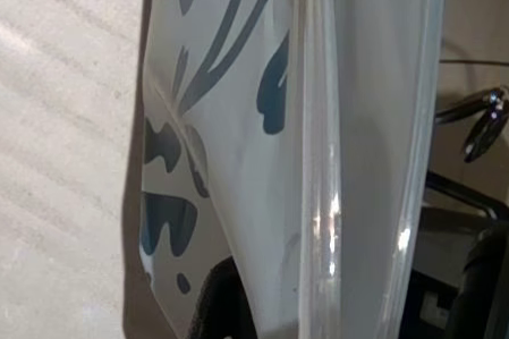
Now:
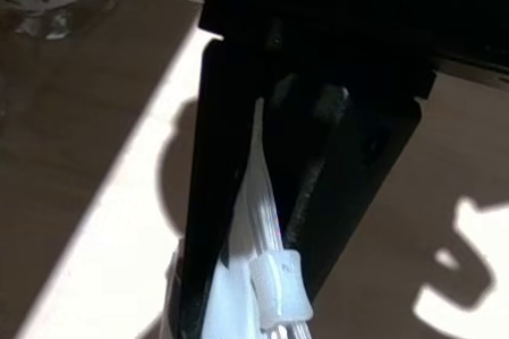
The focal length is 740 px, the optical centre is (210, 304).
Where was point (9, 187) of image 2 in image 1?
out of view
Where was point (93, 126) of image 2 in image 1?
out of view
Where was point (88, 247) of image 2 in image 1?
out of view
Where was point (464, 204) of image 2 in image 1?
out of view
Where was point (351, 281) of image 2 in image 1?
out of view
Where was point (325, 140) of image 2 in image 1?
out of view
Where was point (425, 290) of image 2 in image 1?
out of view
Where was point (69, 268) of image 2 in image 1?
out of view
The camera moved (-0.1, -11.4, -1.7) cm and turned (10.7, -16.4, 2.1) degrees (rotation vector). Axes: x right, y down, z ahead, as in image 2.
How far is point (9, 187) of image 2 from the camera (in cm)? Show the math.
In image 1: out of view, so can't triangulate
Depth ≈ 32.2 cm
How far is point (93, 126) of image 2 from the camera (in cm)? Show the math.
In image 1: out of view, so can't triangulate
Depth ≈ 33.1 cm
